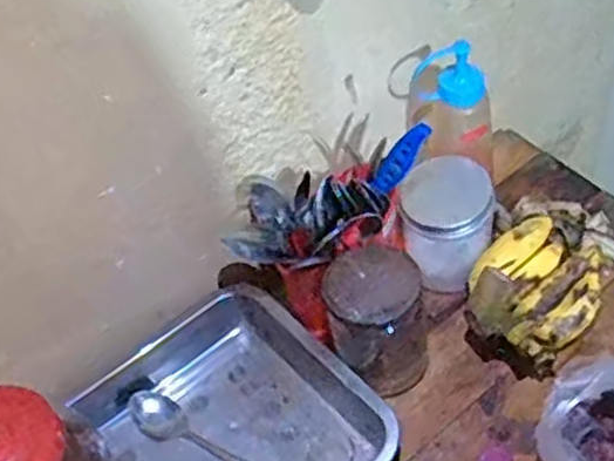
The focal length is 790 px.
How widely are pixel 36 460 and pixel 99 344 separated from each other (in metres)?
0.152

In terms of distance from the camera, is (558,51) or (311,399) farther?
(558,51)

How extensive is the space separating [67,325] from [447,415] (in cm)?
34.3

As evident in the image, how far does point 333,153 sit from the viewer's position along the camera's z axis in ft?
2.574

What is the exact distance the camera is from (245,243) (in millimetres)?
699

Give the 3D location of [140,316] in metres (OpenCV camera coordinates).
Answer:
(-0.151, 0.081, 0.763)

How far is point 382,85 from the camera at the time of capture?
2.561 ft

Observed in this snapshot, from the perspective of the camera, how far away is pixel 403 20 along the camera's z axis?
2.453 feet

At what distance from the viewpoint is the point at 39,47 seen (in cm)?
56.6

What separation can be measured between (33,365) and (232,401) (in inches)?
6.77

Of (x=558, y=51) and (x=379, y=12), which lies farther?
(x=558, y=51)

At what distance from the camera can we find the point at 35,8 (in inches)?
21.66

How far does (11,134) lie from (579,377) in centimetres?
46.3

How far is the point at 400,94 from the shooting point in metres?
0.798

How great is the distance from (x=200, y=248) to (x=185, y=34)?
214 mm

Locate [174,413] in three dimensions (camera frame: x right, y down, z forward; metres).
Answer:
(-0.118, 0.166, 0.734)

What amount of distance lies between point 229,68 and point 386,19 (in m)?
0.162

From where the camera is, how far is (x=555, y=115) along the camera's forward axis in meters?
1.039

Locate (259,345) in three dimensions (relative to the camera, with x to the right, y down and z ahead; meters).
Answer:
(-0.044, 0.112, 0.778)

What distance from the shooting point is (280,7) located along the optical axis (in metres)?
0.661
